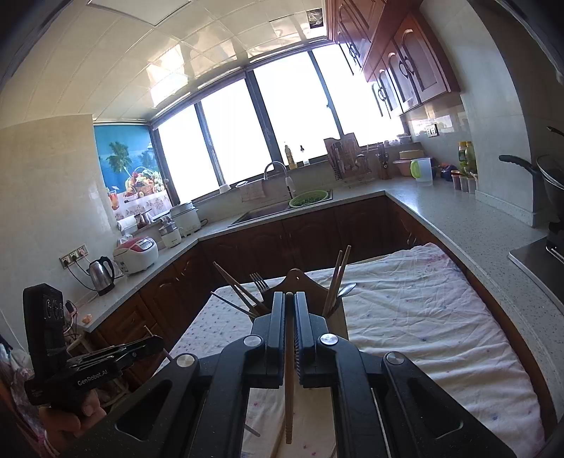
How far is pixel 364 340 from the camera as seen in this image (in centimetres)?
36.3

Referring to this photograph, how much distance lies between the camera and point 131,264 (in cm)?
112.3

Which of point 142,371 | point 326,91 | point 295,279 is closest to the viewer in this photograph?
point 295,279

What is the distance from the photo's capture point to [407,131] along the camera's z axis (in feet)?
5.200

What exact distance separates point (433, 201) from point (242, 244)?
123.8 centimetres

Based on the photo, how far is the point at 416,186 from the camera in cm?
107.7

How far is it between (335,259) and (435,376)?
122.9cm

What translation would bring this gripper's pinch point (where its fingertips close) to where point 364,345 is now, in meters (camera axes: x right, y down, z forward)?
(0.143, 0.156, 0.223)

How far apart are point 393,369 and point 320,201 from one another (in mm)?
1384

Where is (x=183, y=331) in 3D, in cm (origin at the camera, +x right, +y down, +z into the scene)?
(-67.8, 59.1, 123.3)

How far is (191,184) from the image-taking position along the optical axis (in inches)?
87.75

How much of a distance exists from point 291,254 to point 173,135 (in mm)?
1943

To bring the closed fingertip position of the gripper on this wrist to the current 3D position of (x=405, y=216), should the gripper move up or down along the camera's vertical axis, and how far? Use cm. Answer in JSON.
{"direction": "up", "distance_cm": 15.3}

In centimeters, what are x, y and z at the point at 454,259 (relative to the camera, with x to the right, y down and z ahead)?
(45.6, 4.7, 46.1)

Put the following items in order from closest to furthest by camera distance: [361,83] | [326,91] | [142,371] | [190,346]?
[190,346] < [142,371] < [361,83] < [326,91]

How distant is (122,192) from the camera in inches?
61.90

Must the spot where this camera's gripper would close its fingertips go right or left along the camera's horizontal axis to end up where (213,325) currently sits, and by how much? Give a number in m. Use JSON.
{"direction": "left", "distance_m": 0.209}

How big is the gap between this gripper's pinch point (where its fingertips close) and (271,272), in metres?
1.474

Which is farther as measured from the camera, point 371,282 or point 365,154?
point 365,154

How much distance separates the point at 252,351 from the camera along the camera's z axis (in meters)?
0.072

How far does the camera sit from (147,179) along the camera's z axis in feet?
6.287

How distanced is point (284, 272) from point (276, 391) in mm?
1253

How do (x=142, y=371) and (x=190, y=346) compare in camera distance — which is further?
(x=142, y=371)

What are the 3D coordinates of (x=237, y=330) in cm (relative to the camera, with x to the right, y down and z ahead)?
(-12.5, 22.6, 50.9)

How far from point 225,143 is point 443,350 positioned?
2298 mm

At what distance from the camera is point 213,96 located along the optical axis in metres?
1.827

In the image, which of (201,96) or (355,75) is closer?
(355,75)
